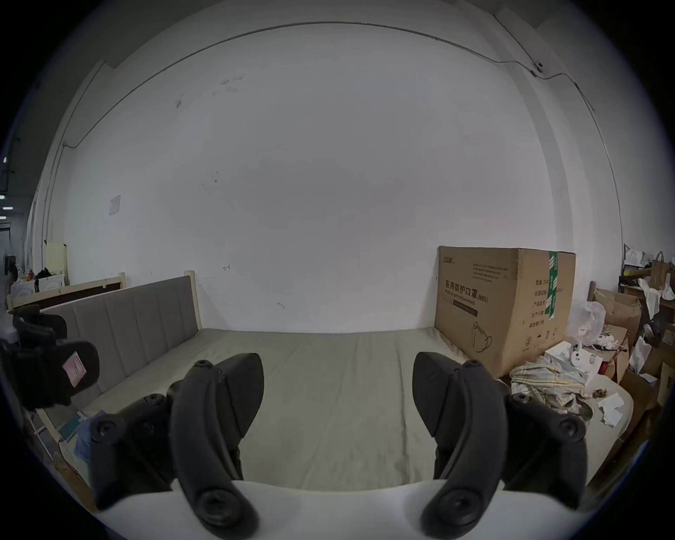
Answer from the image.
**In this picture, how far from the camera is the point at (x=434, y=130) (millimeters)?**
982 mm

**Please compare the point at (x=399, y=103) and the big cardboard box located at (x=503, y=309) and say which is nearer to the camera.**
the big cardboard box located at (x=503, y=309)

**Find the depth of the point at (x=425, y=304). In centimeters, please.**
112.4 cm

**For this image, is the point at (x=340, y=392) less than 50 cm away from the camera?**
no

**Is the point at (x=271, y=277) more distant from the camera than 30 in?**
yes

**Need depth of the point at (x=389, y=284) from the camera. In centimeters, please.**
110.3 cm

